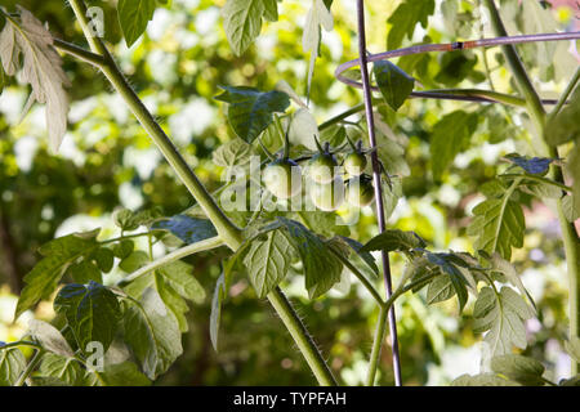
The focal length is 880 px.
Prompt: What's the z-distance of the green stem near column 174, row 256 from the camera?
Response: About 50.2 centimeters.

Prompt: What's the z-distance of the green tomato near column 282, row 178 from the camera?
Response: About 47.7 centimeters.

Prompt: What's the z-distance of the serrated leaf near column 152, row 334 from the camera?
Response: About 52.9 centimeters.

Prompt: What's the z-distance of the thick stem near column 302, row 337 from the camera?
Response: About 47.1 centimeters.

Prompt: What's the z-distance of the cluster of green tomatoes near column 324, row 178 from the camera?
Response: About 48.1 centimeters.

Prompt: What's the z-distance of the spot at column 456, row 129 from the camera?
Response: About 70.4 centimeters.

